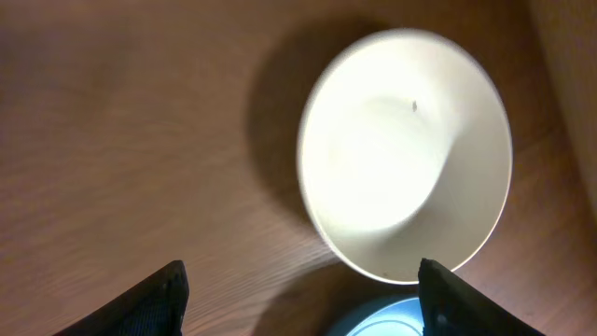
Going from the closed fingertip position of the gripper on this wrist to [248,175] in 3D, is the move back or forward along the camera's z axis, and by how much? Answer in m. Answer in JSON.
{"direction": "forward", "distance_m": 0.152}

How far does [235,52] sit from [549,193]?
37.8 centimetres

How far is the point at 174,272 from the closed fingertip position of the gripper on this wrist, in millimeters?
36

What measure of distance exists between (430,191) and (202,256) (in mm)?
218

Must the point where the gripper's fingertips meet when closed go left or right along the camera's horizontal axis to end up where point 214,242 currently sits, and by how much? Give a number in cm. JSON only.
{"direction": "left", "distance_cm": 6.4}

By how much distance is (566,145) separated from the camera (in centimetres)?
35.4

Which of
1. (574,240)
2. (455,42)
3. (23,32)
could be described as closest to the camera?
(23,32)

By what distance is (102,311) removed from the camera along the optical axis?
64 mm

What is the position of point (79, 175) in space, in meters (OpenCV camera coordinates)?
(-0.153, 0.006, 0.212)

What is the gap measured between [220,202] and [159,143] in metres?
0.064

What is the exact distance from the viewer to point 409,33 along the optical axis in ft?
0.752

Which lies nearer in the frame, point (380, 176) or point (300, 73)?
point (300, 73)

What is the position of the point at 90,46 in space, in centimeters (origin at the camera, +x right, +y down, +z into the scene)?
(-14.7, -8.6, 21.4)

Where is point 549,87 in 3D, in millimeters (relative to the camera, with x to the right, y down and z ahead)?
(293, -92, 346)

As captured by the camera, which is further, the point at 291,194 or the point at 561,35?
the point at 561,35

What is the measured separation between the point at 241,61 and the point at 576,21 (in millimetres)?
376

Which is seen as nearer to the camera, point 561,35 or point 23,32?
point 23,32

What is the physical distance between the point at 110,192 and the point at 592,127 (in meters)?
0.500

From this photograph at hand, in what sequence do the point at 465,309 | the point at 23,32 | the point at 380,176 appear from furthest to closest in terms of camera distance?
the point at 380,176, the point at 23,32, the point at 465,309

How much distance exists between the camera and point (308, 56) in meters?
0.261

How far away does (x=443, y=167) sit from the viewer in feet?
0.971

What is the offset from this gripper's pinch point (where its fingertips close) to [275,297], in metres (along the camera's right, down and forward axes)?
(-0.017, 0.074, 0.159)

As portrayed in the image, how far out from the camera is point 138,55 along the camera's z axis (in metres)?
0.223

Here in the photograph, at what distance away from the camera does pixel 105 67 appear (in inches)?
8.55

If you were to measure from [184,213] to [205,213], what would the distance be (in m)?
0.016

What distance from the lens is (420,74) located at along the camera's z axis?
26.8 cm

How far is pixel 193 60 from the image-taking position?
23.4cm
